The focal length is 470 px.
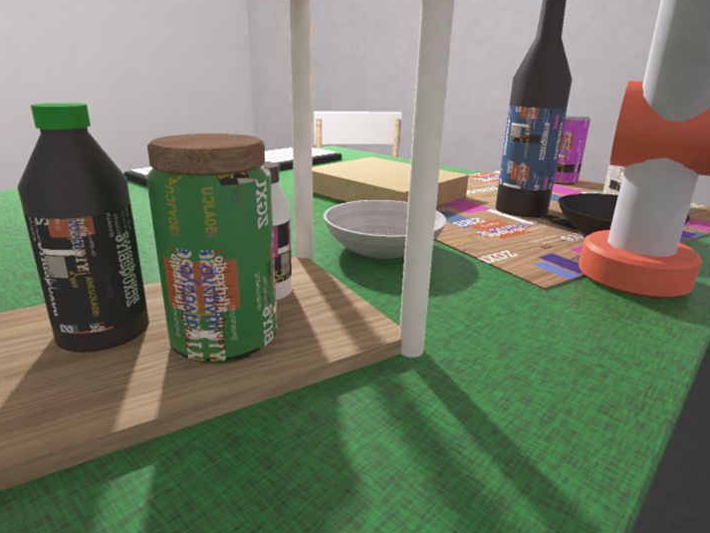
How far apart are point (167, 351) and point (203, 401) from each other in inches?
2.57

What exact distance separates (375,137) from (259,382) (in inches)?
82.10

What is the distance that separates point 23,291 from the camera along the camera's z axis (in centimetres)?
43.1

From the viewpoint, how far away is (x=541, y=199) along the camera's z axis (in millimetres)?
666

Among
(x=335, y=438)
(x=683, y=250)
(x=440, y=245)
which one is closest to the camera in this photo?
(x=335, y=438)

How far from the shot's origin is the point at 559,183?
0.875m

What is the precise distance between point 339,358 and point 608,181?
0.659m

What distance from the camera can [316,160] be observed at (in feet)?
3.306

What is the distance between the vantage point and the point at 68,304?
12.11 inches

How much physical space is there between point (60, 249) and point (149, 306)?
0.102 meters

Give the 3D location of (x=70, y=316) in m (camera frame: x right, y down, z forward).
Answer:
(-0.187, 0.033, 0.311)

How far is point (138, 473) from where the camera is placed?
24.5cm

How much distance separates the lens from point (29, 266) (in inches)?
18.97

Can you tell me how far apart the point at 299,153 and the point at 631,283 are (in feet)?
1.098

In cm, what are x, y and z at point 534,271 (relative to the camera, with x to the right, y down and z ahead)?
(18.8, 0.5, 49.4)

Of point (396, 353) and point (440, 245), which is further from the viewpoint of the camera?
point (440, 245)

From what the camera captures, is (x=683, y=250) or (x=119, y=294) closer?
(x=119, y=294)

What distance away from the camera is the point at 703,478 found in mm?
1333

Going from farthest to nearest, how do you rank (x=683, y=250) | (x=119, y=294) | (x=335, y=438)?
(x=683, y=250) → (x=119, y=294) → (x=335, y=438)

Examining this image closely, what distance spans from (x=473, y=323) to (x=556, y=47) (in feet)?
1.382

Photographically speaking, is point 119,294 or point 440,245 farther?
point 440,245

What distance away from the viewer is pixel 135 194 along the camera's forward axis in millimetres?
748

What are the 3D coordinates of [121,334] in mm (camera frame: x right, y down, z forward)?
(-162, 47, 329)
